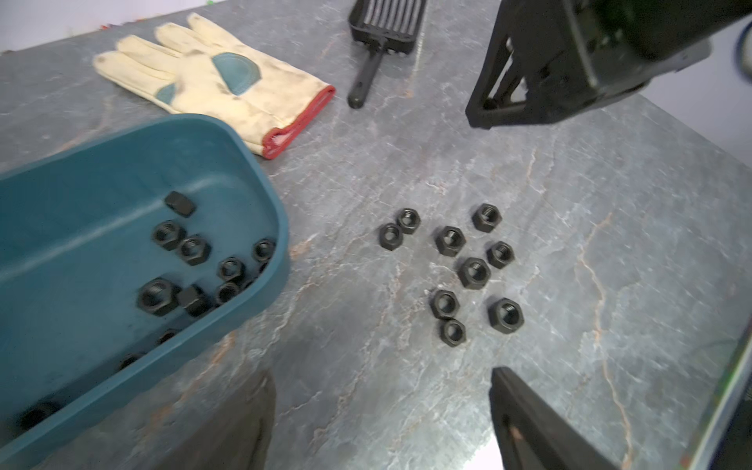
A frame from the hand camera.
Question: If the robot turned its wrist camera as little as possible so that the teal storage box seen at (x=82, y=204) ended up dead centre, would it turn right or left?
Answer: Left.

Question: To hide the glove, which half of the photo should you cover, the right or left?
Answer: Left.

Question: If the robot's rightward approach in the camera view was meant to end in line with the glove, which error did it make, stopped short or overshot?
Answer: Overshot.

